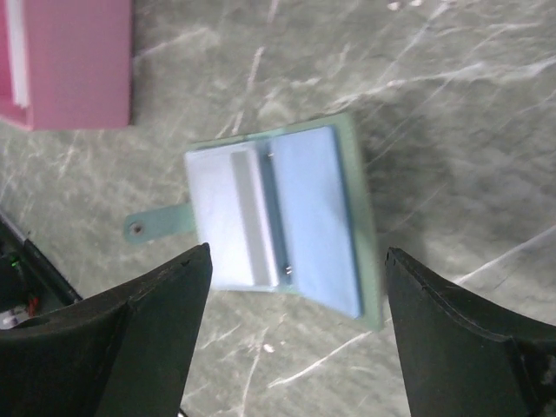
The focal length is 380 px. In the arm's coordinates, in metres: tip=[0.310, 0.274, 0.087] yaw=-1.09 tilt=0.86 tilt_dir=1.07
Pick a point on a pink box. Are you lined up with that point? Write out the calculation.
Pink box: at (77, 29)
Going straight down, the gripper lands at: (343, 233)
Gap right in the picture ≈ -0.188 m
Gap up in the picture ≈ 0.115 m
Picture right, in the arm's axes = (cos(yaw), sin(yaw)) = (cos(-1.09), sin(-1.09)) = (0.462, -0.887)
Picture up, in the arm's axes = (-sin(yaw), cos(yaw)) = (0.887, 0.462)
Move = gap right × picture right + gap up × picture up = -0.188 × (0.462, -0.887) + 0.115 × (0.887, 0.462) = (0.015, 0.220) m
New position = tip + move = (0.310, 0.274) + (0.015, 0.220) = (0.325, 0.494) m
Length of the move = √(0.015² + 0.220²) = 0.221 m
Lined up (within 0.02 m)? 0.221 ≥ 0.02, so no
